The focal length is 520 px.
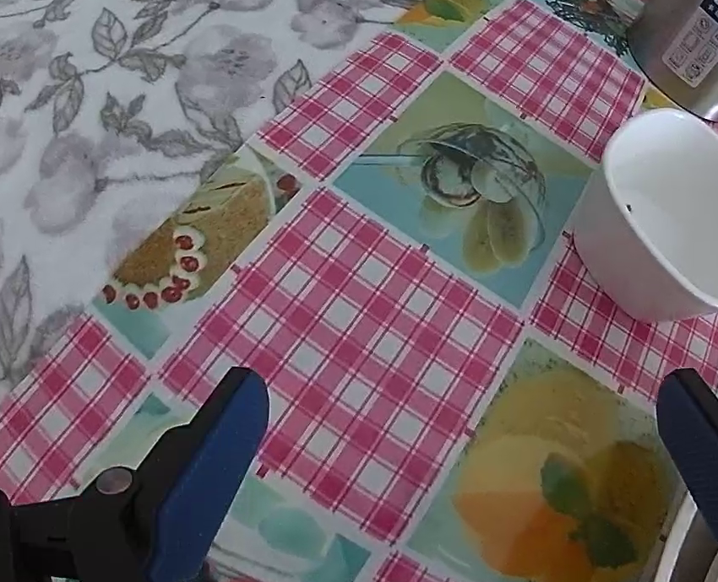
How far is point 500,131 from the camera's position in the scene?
291mm

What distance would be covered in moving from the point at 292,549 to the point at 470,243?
0.554 ft

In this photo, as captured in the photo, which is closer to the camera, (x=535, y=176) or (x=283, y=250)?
(x=283, y=250)

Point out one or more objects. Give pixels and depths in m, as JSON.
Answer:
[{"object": "white bowl", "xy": [679, 217], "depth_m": 0.269}]

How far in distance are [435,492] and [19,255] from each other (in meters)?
0.229

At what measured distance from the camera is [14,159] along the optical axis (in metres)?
0.244

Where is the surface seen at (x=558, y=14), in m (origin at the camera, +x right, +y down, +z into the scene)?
(0.155, -0.222, 0.351)

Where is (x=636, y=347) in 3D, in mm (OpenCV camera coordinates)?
(145, 34, 247)

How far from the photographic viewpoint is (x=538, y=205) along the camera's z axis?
0.274 meters

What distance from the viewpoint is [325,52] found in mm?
299

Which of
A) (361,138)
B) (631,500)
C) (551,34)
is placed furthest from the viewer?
(551,34)

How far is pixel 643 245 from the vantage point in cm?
19.7

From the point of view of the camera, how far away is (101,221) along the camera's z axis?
238 millimetres

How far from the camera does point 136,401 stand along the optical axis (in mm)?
209

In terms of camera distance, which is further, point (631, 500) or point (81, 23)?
point (81, 23)

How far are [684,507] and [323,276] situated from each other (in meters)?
0.183

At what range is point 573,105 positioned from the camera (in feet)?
1.000

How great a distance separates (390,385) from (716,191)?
0.702 feet
